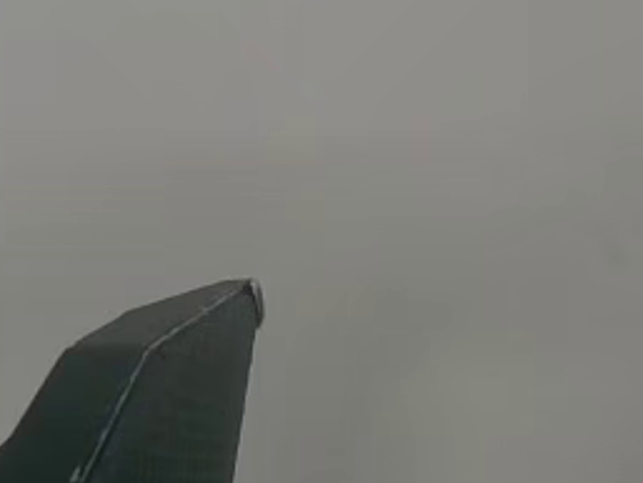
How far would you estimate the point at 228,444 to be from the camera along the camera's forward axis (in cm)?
9.4

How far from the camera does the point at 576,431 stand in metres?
0.113

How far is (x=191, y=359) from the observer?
8.3cm

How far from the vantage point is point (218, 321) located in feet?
0.300

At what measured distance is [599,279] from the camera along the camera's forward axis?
0.121 meters

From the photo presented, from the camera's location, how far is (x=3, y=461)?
67mm

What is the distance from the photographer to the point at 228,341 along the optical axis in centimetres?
9.4

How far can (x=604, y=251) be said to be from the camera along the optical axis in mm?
123

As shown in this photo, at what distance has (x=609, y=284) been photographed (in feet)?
0.395
